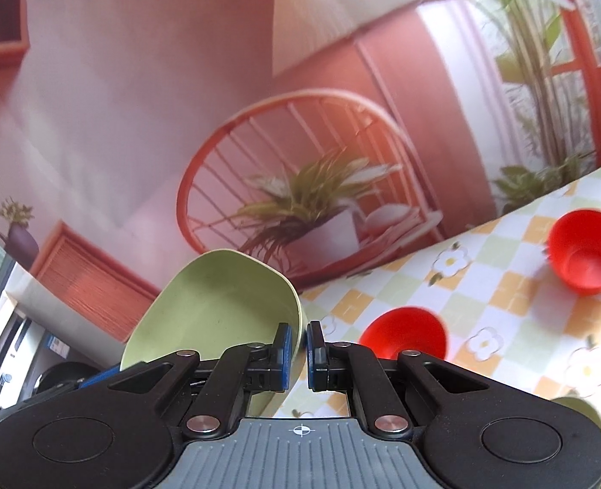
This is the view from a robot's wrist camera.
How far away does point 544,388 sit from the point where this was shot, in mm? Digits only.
243
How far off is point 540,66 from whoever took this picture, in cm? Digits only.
36.9
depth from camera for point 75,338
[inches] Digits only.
43.1
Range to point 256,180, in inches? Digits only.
19.5
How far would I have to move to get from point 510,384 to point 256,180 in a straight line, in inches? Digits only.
17.9
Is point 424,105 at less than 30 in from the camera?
yep
